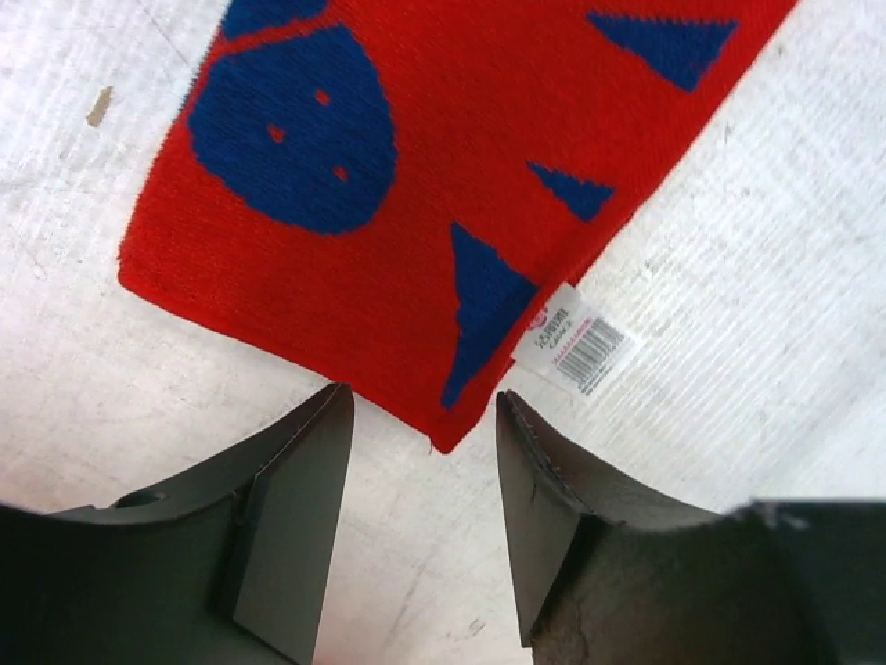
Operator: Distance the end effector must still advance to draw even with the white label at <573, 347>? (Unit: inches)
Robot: 1.4 inches.
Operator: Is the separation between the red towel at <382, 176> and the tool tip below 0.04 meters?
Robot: No.
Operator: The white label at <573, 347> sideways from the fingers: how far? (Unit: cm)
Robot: Right by 5.0 centimeters.
